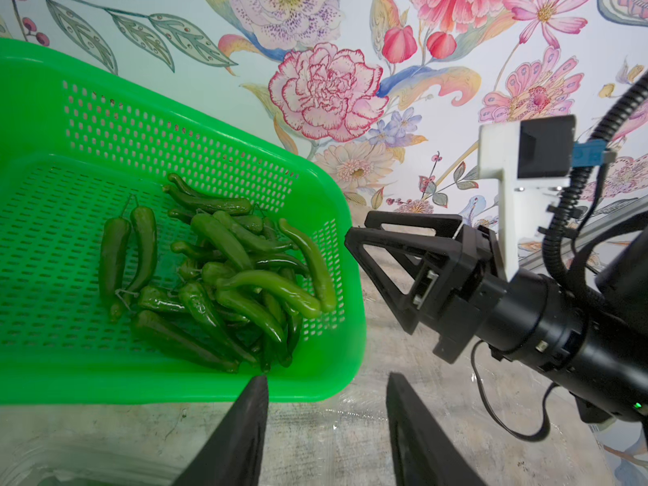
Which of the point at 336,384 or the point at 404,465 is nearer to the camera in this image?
the point at 404,465

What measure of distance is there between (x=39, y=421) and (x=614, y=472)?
974 millimetres

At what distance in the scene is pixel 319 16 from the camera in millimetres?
296

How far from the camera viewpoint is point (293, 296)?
0.261 meters

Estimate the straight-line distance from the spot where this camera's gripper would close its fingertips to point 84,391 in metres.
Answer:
0.146

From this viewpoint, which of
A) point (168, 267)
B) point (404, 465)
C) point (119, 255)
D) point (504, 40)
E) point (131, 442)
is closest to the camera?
point (404, 465)

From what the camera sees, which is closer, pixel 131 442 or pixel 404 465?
pixel 404 465

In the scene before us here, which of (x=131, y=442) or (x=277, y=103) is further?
(x=277, y=103)

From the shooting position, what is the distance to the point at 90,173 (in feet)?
0.996

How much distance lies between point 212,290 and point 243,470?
0.210 meters

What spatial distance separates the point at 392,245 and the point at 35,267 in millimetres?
301

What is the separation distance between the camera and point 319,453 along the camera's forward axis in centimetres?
28.9

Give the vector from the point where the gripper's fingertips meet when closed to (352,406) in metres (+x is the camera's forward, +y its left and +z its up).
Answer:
(0.236, -0.033, -0.136)

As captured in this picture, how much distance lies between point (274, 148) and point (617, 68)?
1.597 feet

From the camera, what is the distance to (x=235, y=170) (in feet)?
1.115

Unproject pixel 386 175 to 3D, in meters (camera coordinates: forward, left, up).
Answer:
(0.490, -0.115, 0.116)

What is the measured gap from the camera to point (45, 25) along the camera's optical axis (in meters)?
0.285

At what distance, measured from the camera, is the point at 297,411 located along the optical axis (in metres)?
0.299

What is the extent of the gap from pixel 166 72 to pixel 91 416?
0.339 m

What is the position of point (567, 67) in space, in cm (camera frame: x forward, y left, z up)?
(35.8, -33.2, 22.5)

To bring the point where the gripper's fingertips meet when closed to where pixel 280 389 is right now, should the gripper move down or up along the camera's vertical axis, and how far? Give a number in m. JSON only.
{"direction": "down", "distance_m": 0.053}

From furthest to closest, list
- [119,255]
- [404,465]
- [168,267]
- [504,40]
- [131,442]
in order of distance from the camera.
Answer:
[504,40]
[168,267]
[119,255]
[131,442]
[404,465]

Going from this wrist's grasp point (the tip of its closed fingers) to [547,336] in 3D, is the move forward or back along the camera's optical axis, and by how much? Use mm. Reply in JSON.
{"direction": "forward", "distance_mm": 62}

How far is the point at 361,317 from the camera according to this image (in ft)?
0.917

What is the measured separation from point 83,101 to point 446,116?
445mm

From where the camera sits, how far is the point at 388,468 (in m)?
0.318

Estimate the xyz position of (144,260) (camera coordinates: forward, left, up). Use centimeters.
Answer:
(26.9, 17.4, -1.6)
